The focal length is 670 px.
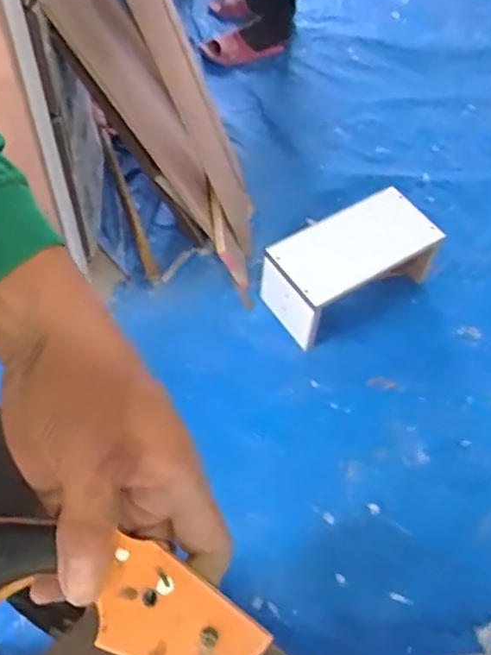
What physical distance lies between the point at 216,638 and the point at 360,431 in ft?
3.834

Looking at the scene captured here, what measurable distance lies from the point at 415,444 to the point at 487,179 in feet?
2.849

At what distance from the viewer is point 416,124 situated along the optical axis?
6.619ft

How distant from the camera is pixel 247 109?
1.976 metres

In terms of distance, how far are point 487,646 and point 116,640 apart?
1130mm

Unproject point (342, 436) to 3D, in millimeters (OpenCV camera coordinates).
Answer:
(202, 228, 1435)

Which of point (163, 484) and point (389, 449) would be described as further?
point (389, 449)

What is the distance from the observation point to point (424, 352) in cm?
155.4

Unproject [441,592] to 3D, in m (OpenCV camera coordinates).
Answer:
(0.361, 0.489, 1.279)

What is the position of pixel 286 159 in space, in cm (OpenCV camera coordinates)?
(11.0, -46.0, 183.1)

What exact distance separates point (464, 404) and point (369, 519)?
339 mm

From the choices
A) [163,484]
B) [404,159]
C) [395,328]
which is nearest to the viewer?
[163,484]

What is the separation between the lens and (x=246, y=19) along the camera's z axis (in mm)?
2203

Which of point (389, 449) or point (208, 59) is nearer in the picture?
point (389, 449)

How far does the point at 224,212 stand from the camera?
1.558m

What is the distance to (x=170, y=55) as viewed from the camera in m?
1.294

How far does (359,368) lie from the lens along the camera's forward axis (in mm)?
1516

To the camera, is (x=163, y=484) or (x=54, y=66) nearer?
(x=163, y=484)

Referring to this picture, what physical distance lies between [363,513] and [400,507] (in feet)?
0.250

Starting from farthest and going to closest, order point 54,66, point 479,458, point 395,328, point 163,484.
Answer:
point 395,328 > point 479,458 > point 54,66 > point 163,484

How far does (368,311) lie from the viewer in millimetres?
1596

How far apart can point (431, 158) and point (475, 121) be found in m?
0.210

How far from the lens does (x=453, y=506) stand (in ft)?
4.456
